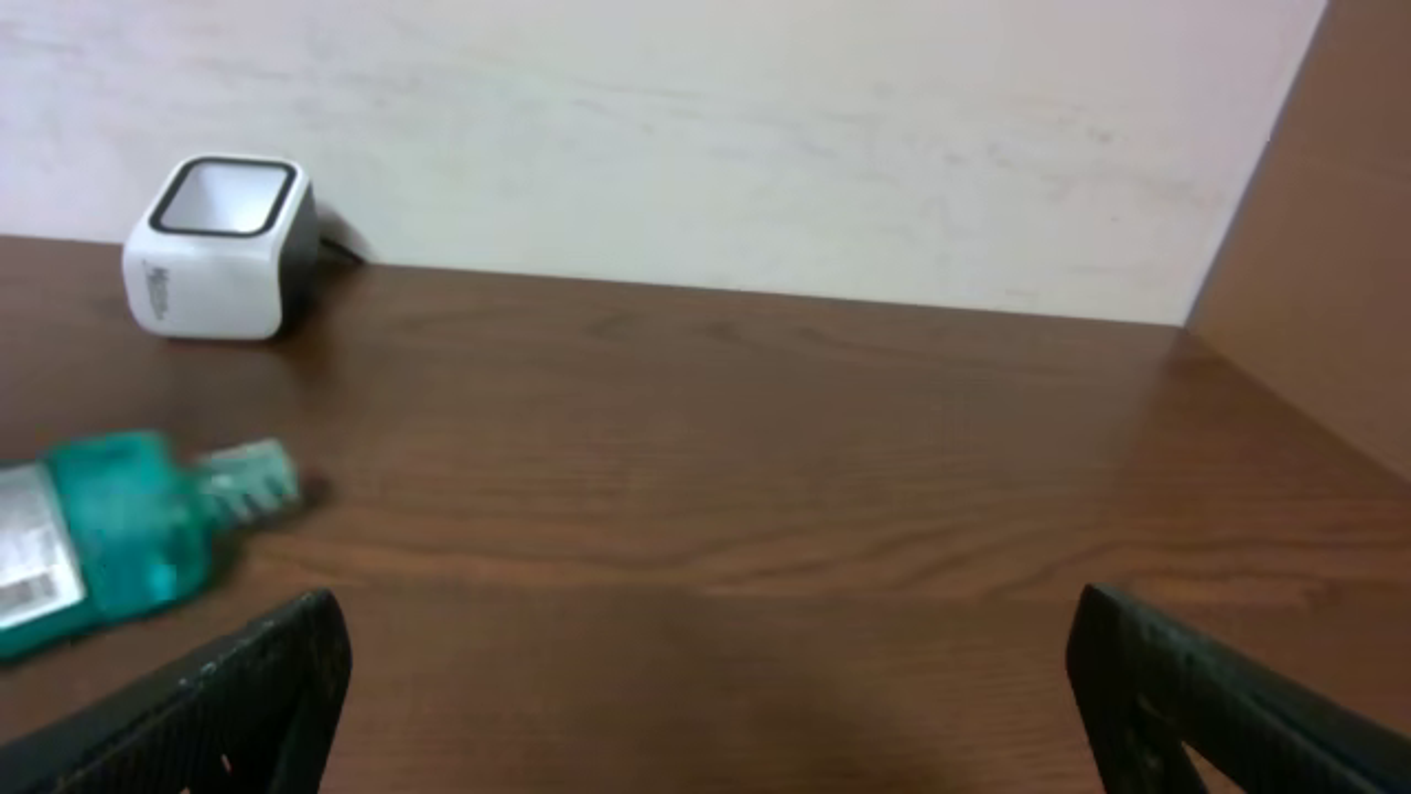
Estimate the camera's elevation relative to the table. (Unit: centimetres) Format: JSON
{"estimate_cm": 23.8}
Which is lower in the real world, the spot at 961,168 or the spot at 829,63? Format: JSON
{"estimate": "spot at 961,168"}
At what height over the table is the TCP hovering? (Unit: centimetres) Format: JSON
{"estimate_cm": 15.9}
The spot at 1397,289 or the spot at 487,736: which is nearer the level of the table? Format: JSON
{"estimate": "spot at 487,736"}
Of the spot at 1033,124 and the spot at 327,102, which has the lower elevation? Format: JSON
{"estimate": "spot at 327,102"}
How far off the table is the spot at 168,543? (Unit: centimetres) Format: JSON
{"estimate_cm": 3.4}
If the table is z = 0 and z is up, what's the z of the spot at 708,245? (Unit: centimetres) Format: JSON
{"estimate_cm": 3.7}
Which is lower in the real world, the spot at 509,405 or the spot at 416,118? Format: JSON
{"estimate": "spot at 509,405"}
